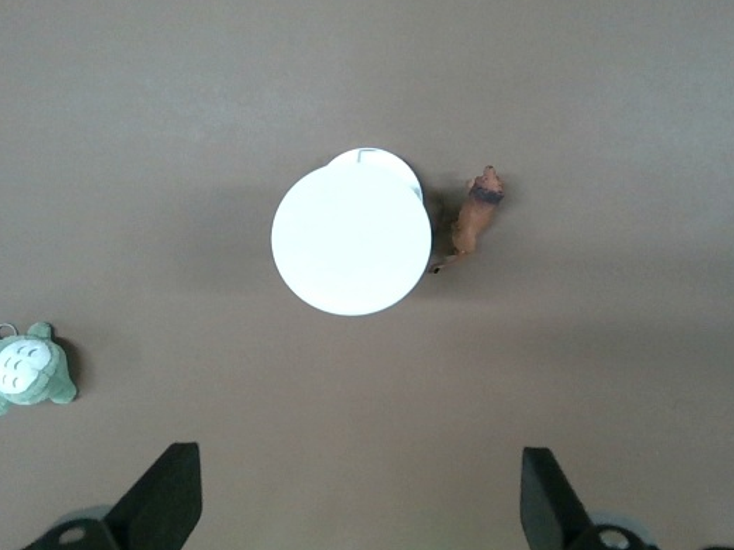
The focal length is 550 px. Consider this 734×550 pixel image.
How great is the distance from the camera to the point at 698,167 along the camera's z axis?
0.576 m

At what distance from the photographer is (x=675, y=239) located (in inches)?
23.32

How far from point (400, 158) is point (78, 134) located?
0.361 m

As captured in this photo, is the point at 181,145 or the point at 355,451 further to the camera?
the point at 355,451

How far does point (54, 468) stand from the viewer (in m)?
0.706

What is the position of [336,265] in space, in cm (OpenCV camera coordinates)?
(-2.2, -0.7, 39.6)

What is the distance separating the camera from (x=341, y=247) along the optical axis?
15.65 inches

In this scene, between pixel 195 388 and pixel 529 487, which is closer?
pixel 529 487

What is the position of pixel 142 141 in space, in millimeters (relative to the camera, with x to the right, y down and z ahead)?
(-248, -148, 617)

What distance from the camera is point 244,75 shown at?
23.44 inches

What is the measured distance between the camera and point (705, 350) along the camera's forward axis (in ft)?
2.011

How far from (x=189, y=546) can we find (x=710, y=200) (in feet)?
2.491

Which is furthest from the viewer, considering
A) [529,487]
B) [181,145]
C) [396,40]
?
[181,145]

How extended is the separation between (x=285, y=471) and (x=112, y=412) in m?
0.225

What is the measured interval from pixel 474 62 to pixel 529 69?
0.059m

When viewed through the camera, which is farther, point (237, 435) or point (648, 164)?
point (237, 435)

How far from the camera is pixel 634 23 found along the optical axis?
0.554 meters

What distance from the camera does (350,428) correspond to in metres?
0.665

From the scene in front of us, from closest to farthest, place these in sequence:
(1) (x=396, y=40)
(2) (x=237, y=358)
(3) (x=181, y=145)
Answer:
(1) (x=396, y=40) → (3) (x=181, y=145) → (2) (x=237, y=358)

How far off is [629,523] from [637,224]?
374mm

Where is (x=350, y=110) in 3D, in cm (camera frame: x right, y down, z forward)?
(-1.8, -17.8, 59.5)

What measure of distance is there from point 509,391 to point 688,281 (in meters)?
0.240

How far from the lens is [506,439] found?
65.2 cm
